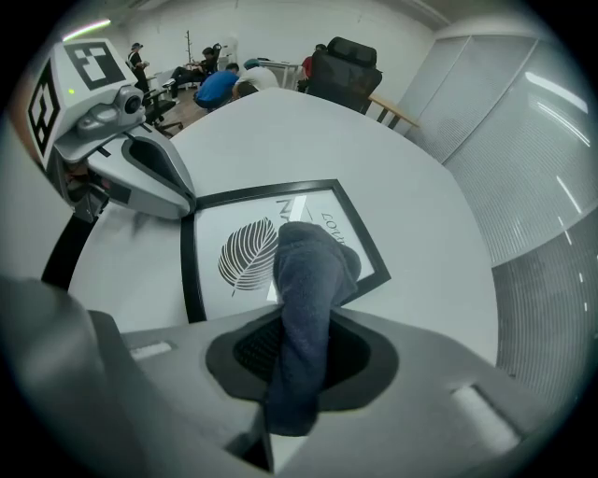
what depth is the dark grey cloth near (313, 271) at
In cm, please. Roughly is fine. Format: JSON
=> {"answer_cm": 9}
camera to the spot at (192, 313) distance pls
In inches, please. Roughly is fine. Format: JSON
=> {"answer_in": 4}
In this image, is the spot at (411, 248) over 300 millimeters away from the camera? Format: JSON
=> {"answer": false}
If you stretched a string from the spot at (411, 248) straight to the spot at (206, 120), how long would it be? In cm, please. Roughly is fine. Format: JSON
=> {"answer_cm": 51}
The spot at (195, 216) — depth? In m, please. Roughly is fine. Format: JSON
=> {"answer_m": 0.14}
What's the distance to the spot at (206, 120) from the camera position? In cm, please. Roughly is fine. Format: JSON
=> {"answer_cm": 25}
